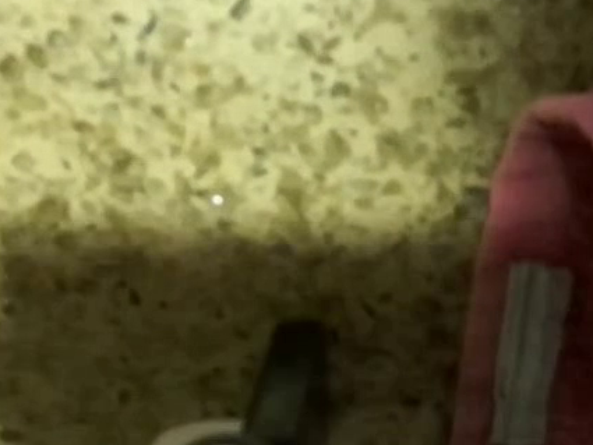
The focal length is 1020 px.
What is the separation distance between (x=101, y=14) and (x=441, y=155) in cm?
5.2

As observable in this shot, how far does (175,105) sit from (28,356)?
1.66 inches

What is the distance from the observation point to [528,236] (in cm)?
14.7

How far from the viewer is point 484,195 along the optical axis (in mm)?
152

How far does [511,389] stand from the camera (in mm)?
151

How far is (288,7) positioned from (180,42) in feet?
0.05

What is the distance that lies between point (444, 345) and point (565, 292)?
21 mm

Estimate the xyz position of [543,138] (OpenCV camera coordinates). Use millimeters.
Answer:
(35, -12, 143)

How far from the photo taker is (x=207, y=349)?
0.15 m

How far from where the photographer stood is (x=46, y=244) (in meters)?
0.15

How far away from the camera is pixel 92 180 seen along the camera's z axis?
5.90 inches

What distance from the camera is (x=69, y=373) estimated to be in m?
0.15

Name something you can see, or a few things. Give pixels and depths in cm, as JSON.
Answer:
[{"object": "small pale tag", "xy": [530, 353], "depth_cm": 15.0}]

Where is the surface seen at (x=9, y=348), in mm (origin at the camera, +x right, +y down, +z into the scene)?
(-41, 18, 153)

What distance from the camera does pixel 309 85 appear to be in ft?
0.49
